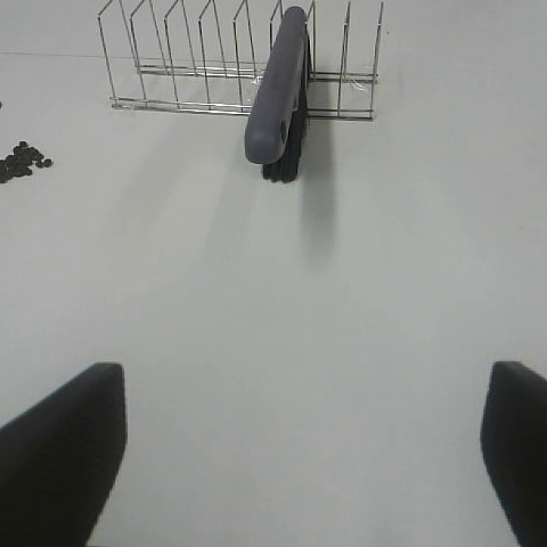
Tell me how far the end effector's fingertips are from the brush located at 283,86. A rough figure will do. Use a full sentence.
The separation between the fingertips and the brush located at 283,86 measures 37 cm.

